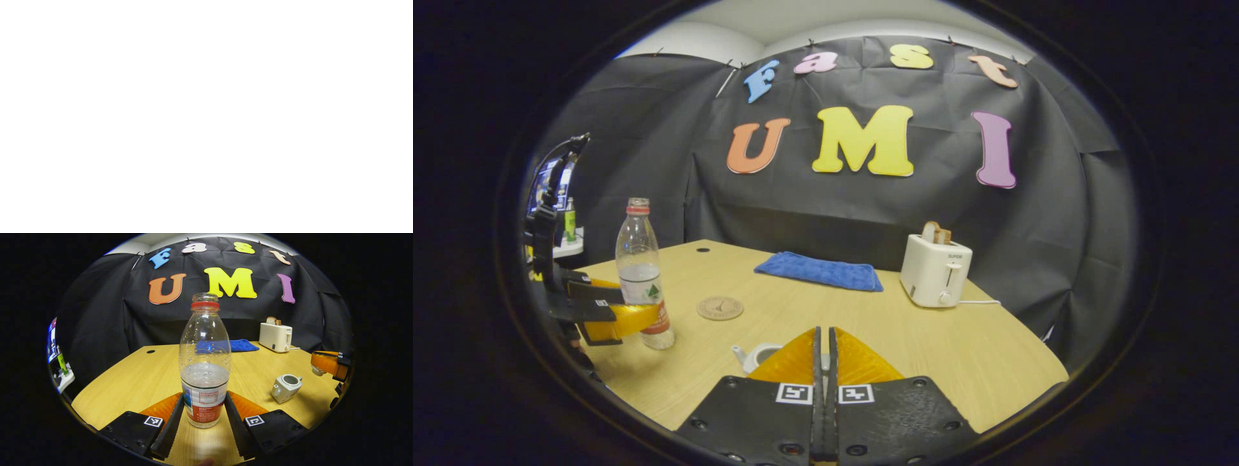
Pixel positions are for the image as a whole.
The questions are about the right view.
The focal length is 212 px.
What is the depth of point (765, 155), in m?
0.86
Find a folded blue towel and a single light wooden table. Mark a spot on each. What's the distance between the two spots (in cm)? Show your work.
Folded blue towel: at (819, 270), depth ≈ 62.0 cm
Single light wooden table: at (961, 349), depth ≈ 27.2 cm
Gap across the image ≈ 28.2 cm
Depth gap = 62.0 − 27.2 = 34.8 cm
Straight-line distance = √(gap across the image² + depth gap²) = √(28.2² + 34.8²) = 44.8 cm
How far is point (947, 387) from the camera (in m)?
0.19
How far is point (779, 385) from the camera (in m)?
0.07
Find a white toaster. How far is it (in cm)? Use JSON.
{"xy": [935, 270], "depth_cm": 43.0}
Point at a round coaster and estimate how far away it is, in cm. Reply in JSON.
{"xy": [720, 308], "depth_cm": 36.2}
